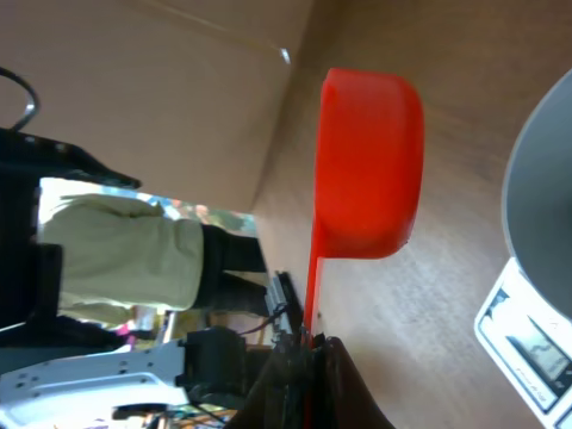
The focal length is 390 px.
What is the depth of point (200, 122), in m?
0.88
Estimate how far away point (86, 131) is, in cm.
82.8
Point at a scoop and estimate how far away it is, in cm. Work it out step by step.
Position in the image: (370, 153)
Edge pixels: (315, 200), (416, 207)
Size in pixels = √((416 − 315)² + (207 − 200)²) = 101 px
Real size ≈ 2.7 cm
Distance from the camera = focal length × real size ÷ size in pixels = 390 × 2.7 ÷ 101 = 10.4 cm
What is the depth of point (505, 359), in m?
0.25
